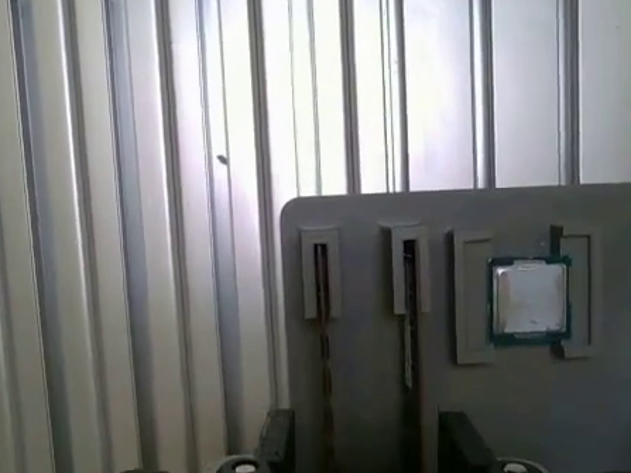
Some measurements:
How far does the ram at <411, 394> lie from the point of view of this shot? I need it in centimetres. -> The depth is 24.4cm.
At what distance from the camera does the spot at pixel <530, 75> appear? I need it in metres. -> Depth: 0.250m.
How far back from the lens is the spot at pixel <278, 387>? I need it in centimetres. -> Its depth is about 25.2cm.
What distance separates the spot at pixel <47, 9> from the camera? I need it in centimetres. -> Looks like 24.5cm.
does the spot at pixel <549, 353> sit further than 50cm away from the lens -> nope
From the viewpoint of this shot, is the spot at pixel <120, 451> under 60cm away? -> yep
